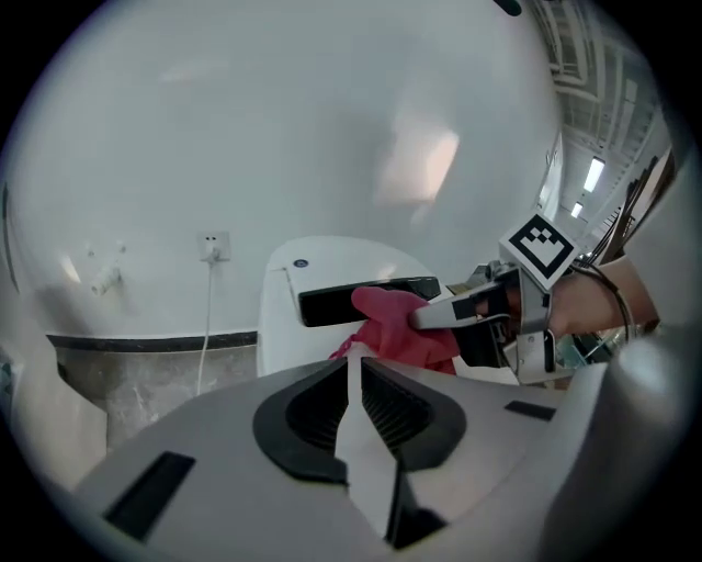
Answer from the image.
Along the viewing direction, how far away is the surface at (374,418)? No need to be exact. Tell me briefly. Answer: Looks like 0.09 meters.
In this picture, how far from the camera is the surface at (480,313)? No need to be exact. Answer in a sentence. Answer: That's 0.13 meters.
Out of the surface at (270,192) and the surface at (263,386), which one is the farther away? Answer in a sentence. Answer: The surface at (270,192) is the farther one.
